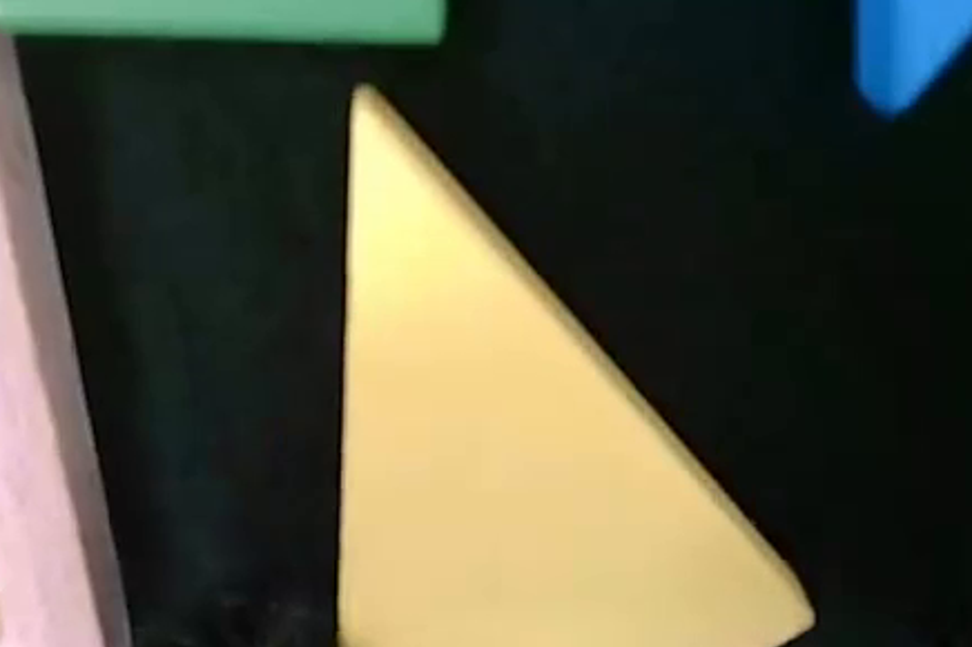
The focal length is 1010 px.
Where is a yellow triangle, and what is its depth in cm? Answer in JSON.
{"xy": [509, 523], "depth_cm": 10.8}
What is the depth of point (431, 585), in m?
0.113
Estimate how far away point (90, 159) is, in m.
0.089
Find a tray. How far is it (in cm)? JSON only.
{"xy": [16, 364], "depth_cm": 9.6}
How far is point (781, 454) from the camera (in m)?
0.103
